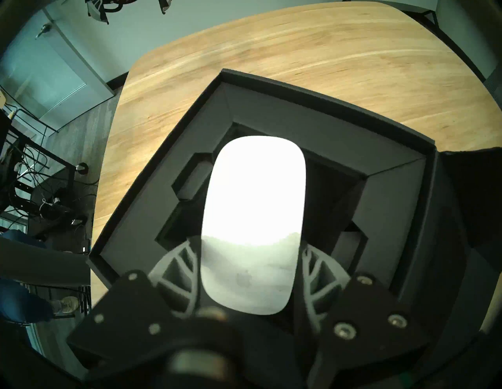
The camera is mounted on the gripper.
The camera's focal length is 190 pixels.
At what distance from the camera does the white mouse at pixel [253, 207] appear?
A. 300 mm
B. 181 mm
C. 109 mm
C
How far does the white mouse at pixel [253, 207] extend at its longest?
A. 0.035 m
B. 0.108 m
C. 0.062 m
B
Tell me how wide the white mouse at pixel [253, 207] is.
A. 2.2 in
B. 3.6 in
A
